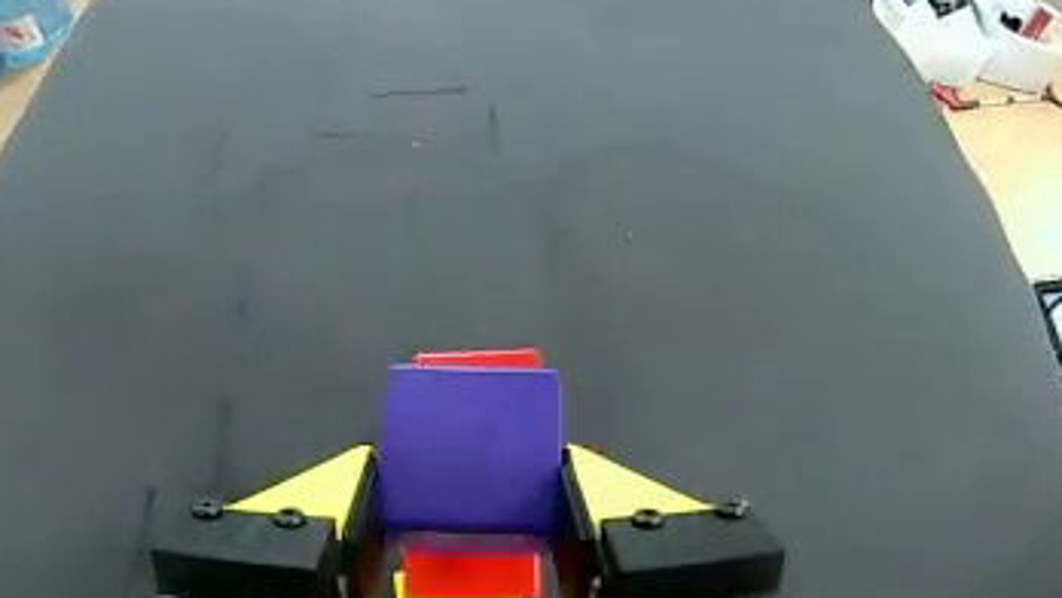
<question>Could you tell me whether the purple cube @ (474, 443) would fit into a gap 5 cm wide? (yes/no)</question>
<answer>Yes</answer>
